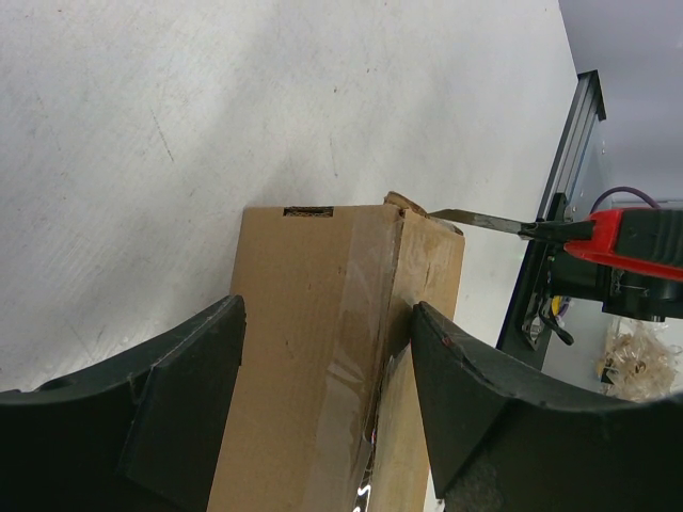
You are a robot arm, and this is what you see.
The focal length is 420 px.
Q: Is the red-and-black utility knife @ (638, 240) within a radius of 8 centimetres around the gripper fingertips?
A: No
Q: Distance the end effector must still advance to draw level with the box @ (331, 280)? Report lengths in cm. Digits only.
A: 0.9
